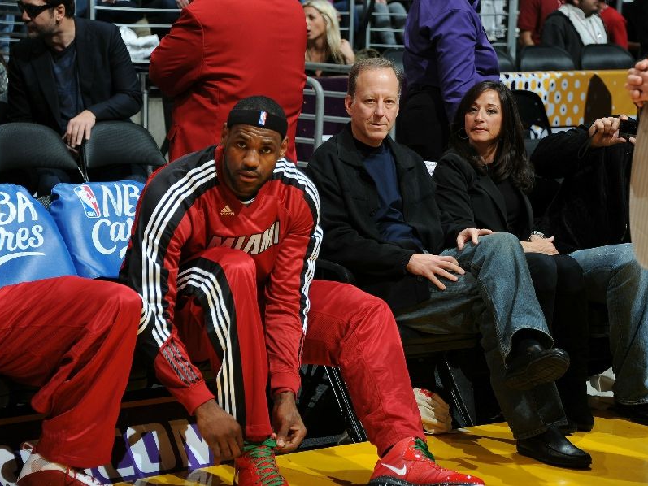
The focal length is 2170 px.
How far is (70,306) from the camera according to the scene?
6.60 metres

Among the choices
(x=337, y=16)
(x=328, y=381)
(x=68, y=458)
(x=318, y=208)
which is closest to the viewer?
(x=68, y=458)

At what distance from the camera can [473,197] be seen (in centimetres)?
938

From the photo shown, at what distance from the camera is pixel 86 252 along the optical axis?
853 cm

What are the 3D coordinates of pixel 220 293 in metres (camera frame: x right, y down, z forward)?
(-0.32, 0.16, 6.82)

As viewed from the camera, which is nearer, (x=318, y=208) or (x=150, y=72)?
(x=318, y=208)

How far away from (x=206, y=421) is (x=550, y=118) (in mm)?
8848

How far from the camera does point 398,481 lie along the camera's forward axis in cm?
693

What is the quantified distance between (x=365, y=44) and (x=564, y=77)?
192 cm

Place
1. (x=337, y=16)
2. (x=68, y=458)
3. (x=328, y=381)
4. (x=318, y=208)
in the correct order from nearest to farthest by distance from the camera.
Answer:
(x=68, y=458) < (x=318, y=208) < (x=328, y=381) < (x=337, y=16)

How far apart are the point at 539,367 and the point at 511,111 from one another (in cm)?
214

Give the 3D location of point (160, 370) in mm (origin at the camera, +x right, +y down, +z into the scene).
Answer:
(-504, 392, 6690)

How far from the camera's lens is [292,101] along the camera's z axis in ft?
32.1

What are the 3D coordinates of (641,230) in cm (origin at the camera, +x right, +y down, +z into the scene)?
(97, -4, 666)

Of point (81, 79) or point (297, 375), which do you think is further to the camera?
point (81, 79)

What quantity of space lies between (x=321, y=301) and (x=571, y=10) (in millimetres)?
11006

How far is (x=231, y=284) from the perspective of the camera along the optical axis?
6808 millimetres

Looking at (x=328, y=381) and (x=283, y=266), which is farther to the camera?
(x=328, y=381)

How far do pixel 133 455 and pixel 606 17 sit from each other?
13.4m

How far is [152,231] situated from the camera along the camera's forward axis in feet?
22.4

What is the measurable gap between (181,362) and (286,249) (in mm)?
921

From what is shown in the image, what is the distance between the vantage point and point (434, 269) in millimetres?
8415

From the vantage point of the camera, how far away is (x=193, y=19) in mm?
9178
